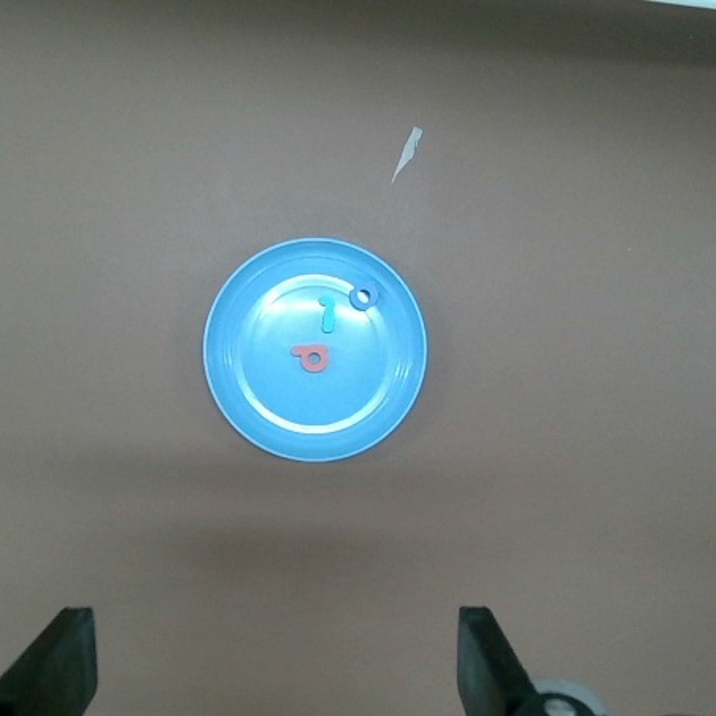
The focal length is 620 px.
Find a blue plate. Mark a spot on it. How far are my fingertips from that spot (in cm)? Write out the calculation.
Where the fingertips would meet: pixel (279, 620), depth ≈ 16.4 cm
Blue plate: pixel (315, 337), depth ≈ 56.1 cm
Ahead = object depth - fingertip depth = 56.1 - 16.4 = 39.7 cm
Right of the fingertips ≈ 0.8 cm
Down from the fingertips ≈ -10.8 cm
Total distance = √(ahead² + right² + down²) = √(39.7² + 0.8² + (-10.8)²) = 41.2 cm
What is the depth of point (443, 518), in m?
0.58
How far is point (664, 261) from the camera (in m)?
0.58
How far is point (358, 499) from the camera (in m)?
0.58
